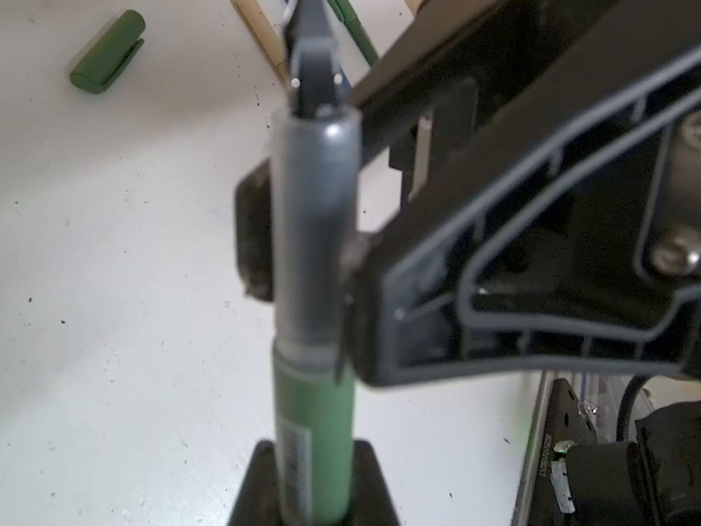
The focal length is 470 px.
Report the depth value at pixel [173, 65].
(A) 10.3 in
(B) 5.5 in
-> A
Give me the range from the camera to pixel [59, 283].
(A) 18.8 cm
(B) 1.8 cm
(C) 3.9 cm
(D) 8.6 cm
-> A
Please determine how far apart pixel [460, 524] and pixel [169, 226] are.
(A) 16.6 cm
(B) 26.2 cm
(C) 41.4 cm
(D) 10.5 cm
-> B
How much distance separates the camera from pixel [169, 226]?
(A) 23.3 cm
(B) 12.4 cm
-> A
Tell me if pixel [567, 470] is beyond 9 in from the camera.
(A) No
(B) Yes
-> B
